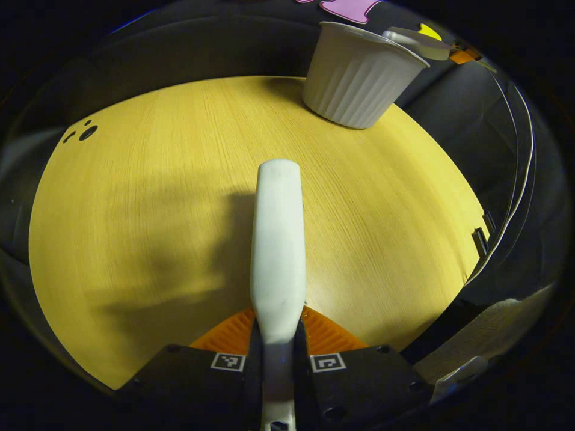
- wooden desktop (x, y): (144, 210)
